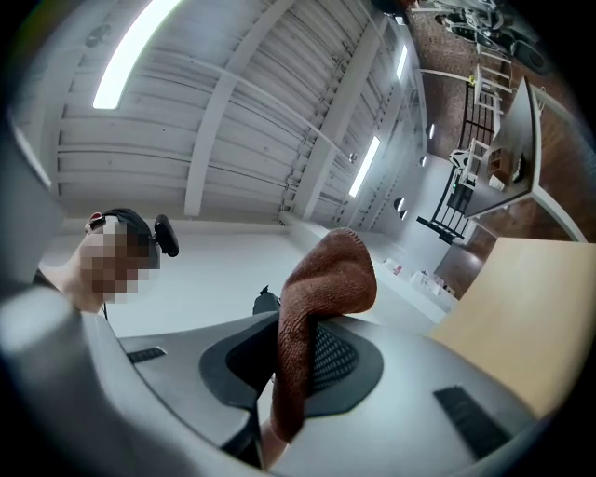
[INFO] the cloth located at [320, 289] depth (from camera) (cm): 8.4
[INFO] point [360, 345] depth value (cm): 5.3
[INFO] closest between point [342, 258] and point [349, 347]: point [349, 347]
[INFO] point [317, 312] depth (cm): 8.0
